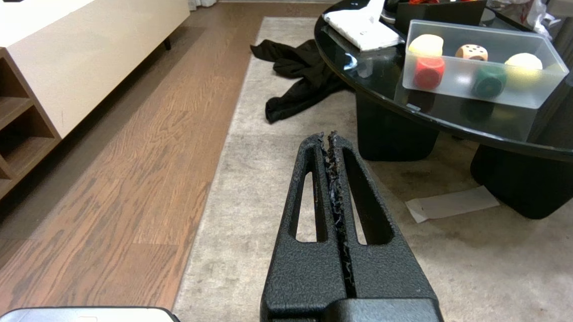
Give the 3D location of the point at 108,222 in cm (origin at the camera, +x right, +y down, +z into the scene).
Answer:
(-49.4, 17.1, 93.1)

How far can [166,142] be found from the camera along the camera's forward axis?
1192mm

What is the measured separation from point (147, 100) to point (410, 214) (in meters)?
1.122

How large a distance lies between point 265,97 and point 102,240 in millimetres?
809

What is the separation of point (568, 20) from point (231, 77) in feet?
4.047

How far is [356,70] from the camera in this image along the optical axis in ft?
2.227

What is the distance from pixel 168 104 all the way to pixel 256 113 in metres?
0.379

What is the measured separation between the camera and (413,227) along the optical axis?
34.98 inches

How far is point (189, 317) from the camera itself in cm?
72.6

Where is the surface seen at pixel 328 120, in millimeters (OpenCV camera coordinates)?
(160, -158, 1270)

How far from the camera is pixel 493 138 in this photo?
511 mm

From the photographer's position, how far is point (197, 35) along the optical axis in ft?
6.344

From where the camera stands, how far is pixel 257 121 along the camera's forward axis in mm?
1272

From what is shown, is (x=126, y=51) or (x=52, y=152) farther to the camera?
(x=126, y=51)

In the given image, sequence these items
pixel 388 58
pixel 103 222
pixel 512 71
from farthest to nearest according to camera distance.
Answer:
pixel 103 222, pixel 388 58, pixel 512 71

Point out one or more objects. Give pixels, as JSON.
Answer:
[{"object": "clear box", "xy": [474, 29]}, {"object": "tan die", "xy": [471, 52]}]

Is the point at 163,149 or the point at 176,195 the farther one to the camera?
the point at 163,149

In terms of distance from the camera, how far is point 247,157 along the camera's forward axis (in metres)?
1.118
